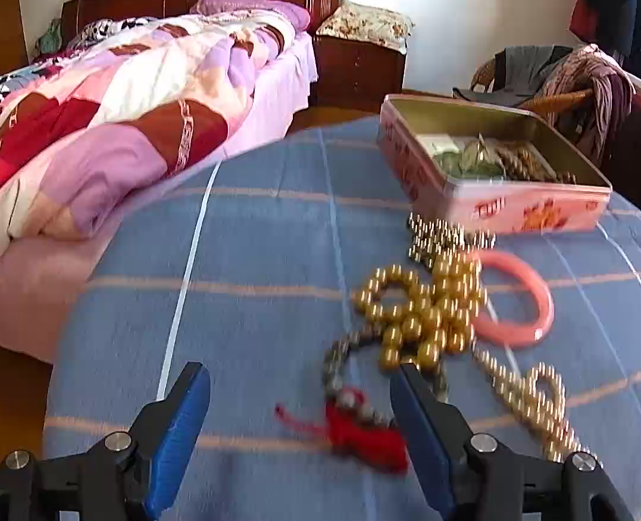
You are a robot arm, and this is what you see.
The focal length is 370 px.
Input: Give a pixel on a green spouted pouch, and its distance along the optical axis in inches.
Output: I can't see the green spouted pouch here.
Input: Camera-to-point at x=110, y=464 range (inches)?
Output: About 2.4in from the camera.
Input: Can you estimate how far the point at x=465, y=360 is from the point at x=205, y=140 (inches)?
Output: Around 22.3in, point to point.
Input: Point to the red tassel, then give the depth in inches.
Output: x=357, y=433, 5.5in
